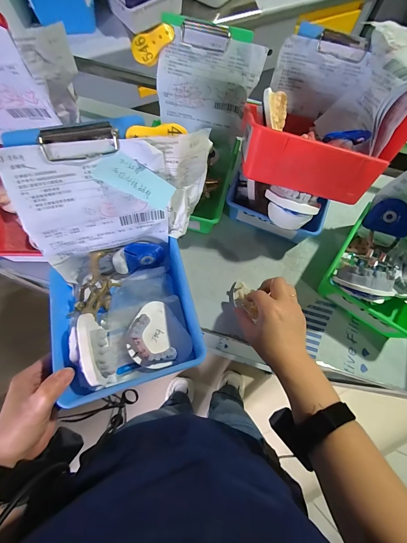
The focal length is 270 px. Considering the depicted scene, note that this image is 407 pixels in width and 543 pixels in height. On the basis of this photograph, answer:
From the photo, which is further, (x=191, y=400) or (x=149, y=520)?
(x=191, y=400)

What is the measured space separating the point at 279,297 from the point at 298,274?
12.2 cm

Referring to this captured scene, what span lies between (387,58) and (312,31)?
121 millimetres

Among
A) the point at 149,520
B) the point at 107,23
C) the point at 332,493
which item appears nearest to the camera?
the point at 149,520

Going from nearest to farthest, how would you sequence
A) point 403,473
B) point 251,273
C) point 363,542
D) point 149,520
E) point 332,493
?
point 149,520
point 363,542
point 332,493
point 251,273
point 403,473

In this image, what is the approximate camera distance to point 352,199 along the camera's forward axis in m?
0.366

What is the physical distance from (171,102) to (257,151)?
191 millimetres

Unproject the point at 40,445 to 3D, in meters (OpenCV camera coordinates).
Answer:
(-0.169, 0.180, 0.284)

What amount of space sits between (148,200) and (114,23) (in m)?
0.804

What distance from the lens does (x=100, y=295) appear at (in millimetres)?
334

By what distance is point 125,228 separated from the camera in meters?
0.324

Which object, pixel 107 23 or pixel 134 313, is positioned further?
pixel 107 23

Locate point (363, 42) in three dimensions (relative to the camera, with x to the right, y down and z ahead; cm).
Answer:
(21.3, -30.6, 36.6)

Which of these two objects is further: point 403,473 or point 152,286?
point 403,473

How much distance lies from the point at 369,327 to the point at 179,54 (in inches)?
19.48

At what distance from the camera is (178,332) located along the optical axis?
0.342 meters

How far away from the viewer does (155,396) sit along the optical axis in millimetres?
1184

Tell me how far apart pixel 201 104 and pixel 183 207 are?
0.202 meters

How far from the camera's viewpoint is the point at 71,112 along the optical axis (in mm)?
354

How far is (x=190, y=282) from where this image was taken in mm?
449

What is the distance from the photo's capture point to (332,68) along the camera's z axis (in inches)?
15.47

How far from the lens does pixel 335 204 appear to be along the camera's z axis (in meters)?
0.513

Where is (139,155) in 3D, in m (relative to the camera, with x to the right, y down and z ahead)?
(-0.062, -0.113, 0.268)
